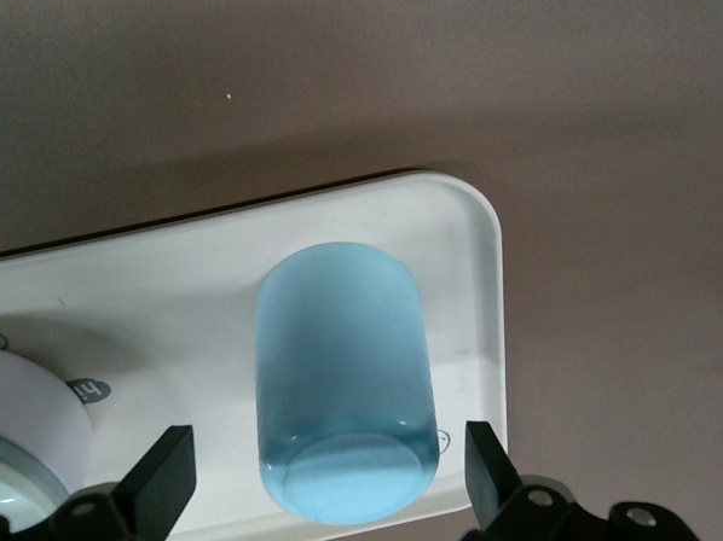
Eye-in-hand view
Operator: For the white bowl-like cup at pixel (x=21, y=428) to come late in a sideways sweep across the picture, which side should the sweep start on, right or left?
Robot: Right.
Operator: Reading across the image the way English is read, which one comes later, the light blue cup at pixel (x=340, y=378) or the white bowl-like cup at pixel (x=21, y=428)?
Robot: The light blue cup.
